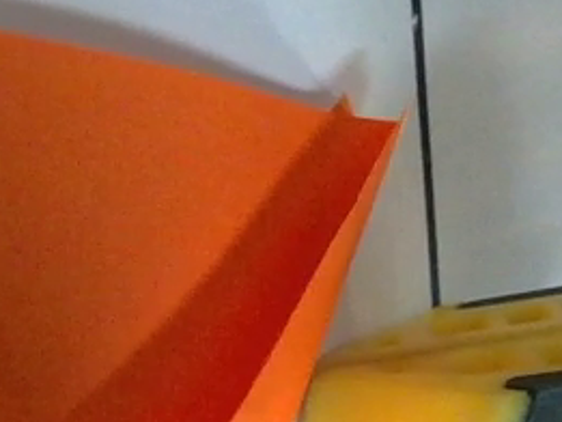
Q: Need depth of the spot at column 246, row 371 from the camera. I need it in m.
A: 0.133
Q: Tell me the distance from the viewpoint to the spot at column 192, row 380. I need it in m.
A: 0.124
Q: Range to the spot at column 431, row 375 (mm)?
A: 137
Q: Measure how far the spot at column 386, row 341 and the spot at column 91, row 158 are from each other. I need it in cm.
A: 7.1
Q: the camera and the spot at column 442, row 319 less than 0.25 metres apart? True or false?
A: true
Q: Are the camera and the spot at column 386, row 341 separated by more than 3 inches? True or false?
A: true
